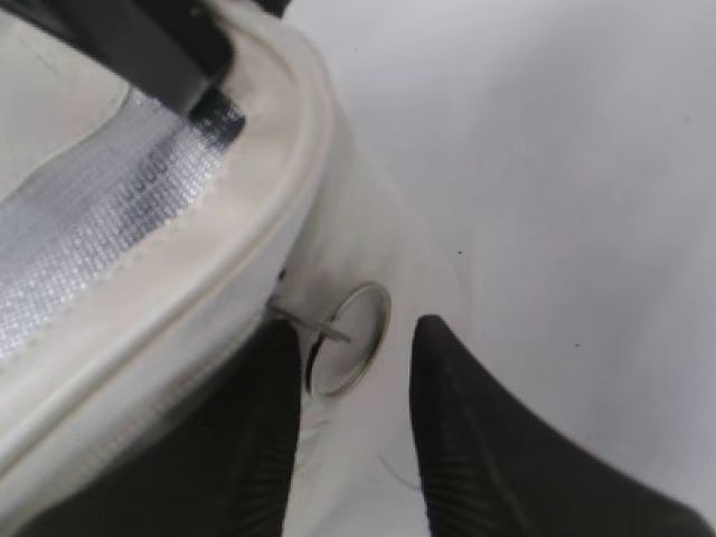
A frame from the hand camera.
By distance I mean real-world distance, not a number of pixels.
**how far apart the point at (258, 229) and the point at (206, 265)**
9 mm.

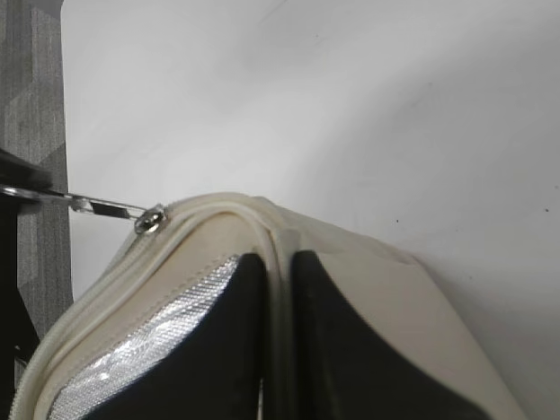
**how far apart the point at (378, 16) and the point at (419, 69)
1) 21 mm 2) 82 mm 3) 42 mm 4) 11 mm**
3

